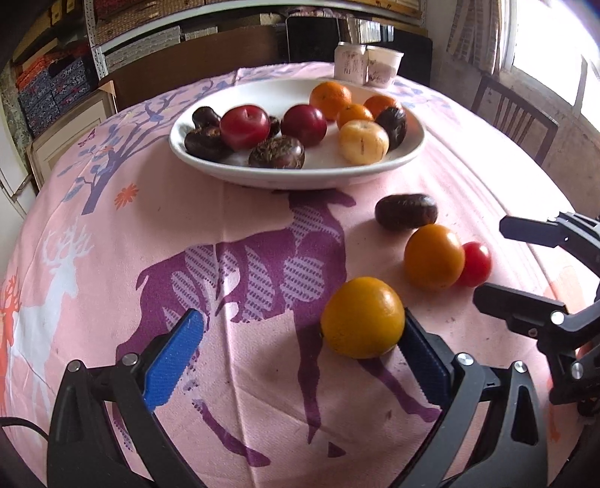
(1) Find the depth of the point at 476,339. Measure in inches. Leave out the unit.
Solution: 3.8
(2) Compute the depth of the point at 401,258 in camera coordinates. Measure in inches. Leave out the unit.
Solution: 5.3
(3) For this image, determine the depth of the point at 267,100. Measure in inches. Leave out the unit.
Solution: 10.5
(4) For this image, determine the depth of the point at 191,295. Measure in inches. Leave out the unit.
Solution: 4.9
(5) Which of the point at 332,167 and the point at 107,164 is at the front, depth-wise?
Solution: point at 332,167
